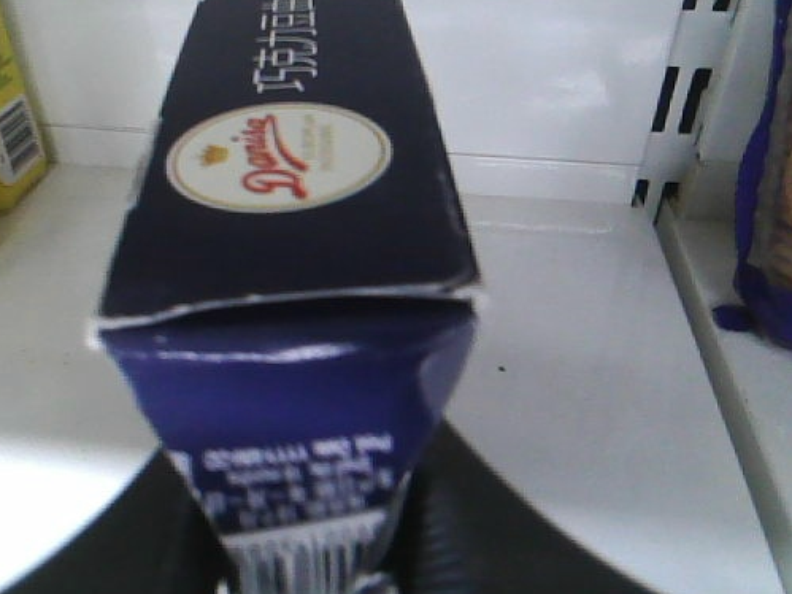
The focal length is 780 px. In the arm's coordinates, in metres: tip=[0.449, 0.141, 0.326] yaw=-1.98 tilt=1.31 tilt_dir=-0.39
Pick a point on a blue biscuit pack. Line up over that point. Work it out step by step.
Blue biscuit pack: at (284, 323)
Going straight down, the gripper lands at: (303, 456)
Error right in the image ≈ 0.001 m
Error up in the image ≈ -0.029 m, after correcting for the viewing angle (in raw pixels, the point is above the landing spot)
Image right, in the arm's axes = (cos(yaw), sin(yaw)) = (cos(-1.98), sin(-1.98)) = (-0.398, -0.917)
Image up, in the arm's axes = (-sin(yaw), cos(yaw)) = (0.917, -0.398)
Move = error right × image right + error up × image up = 0.001 × (-0.398, -0.917) + (-0.029) × (0.917, -0.398) = (-0.027, 0.011) m
Target = tip + move = (0.449, 0.141) + (-0.027, 0.011) = (0.422, 0.152) m
Distance to move = √((-0.027)² + 0.011²) = 0.029 m
Lined up already (within 0.02 m)? 0.029 ≥ 0.02, so no
